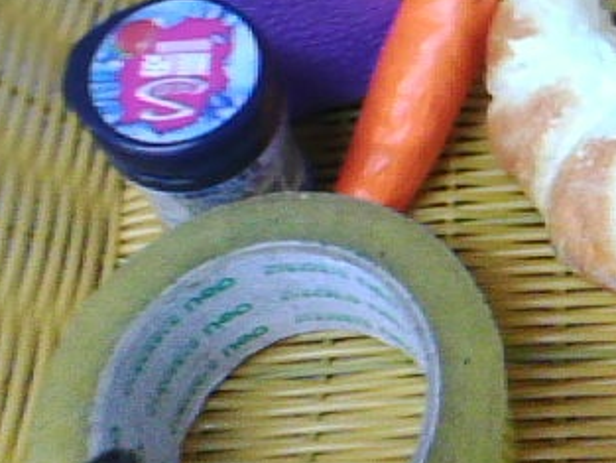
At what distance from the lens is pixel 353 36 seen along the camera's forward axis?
293mm

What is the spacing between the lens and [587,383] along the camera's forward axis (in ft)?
0.86

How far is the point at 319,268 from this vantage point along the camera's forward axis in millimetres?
250

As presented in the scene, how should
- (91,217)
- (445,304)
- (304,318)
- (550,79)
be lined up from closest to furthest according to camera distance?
(445,304) → (550,79) → (304,318) → (91,217)

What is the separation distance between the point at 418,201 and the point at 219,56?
87 mm

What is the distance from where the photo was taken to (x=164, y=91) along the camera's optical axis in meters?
0.24

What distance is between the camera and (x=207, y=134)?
233 millimetres

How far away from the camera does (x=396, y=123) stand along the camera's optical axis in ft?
0.93

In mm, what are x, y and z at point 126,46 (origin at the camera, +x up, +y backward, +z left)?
(46, -247, 44)

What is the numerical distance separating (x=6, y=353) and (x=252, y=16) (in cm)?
11.7

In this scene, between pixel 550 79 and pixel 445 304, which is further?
pixel 550 79

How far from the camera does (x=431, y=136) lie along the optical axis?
28.5cm

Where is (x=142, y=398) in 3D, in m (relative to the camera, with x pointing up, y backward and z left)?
(-0.042, -0.251, 0.042)

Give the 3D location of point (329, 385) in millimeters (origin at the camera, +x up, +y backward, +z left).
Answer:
(-44, -280, -6)

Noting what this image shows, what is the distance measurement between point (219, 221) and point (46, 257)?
0.07 meters

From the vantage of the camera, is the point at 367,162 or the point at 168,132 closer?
the point at 168,132

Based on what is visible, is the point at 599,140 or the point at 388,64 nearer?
the point at 599,140

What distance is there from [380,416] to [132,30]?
123 millimetres

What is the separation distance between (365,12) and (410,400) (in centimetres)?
11.3

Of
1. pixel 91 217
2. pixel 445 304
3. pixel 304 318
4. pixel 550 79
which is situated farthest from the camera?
pixel 91 217

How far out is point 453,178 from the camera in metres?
0.30

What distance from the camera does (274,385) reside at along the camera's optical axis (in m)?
0.28

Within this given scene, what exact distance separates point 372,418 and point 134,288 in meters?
0.08
